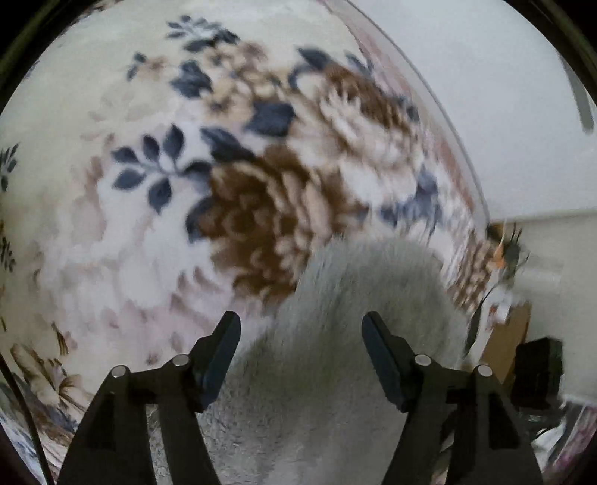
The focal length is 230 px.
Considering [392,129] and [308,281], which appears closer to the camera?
[308,281]

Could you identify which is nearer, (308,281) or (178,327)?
(178,327)

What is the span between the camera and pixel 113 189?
0.123 metres

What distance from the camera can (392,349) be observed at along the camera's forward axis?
7.9 centimetres

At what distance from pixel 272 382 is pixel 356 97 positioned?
30.4cm

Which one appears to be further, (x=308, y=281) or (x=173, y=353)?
(x=308, y=281)

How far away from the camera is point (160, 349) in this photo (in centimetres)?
14.3

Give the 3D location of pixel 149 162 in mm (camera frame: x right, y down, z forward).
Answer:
(-112, -67, 134)

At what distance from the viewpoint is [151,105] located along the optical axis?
0.417ft

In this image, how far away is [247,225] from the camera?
0.171 m

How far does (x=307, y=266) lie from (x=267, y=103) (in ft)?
0.494

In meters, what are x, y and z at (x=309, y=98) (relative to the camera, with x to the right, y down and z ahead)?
(0.009, -0.151, 0.187)

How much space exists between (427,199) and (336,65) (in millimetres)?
209

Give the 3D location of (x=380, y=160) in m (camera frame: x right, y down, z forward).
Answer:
(0.090, -0.104, 0.230)

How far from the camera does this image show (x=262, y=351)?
178 mm

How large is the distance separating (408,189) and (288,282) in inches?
7.22

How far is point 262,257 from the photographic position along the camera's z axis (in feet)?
0.580

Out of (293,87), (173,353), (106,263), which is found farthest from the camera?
(293,87)

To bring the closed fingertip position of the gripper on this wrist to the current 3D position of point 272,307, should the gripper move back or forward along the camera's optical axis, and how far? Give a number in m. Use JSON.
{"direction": "forward", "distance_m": 0.052}

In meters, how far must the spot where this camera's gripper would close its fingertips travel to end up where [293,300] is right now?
0.060

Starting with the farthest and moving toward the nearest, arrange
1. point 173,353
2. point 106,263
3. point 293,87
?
1. point 293,87
2. point 173,353
3. point 106,263

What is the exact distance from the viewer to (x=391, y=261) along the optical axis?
232mm

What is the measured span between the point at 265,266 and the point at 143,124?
0.156 meters

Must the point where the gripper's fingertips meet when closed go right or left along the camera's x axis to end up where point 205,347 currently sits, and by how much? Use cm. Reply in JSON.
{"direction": "left", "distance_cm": 3.8}

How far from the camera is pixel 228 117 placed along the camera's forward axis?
15.7 cm

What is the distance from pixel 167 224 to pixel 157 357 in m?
0.105

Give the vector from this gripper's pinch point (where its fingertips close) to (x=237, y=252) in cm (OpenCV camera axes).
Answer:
(-4.7, -3.6, 3.8)
